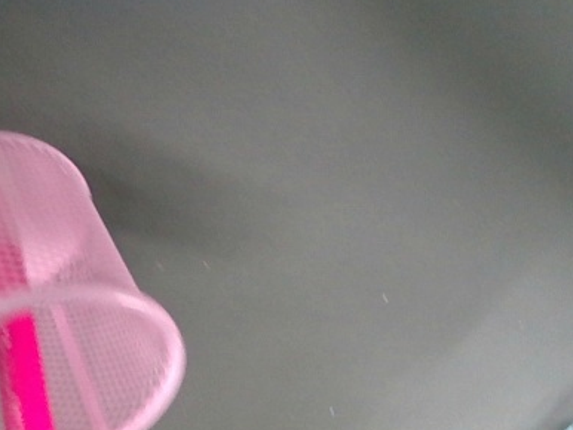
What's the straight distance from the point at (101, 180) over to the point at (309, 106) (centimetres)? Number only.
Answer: 10.5
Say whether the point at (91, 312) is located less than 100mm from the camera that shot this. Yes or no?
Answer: No.
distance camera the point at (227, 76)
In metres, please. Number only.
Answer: 0.250
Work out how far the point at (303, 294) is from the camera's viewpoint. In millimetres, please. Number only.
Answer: 373
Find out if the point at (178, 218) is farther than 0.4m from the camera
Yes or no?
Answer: No.
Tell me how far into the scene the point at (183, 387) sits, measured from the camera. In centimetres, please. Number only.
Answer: 36.5
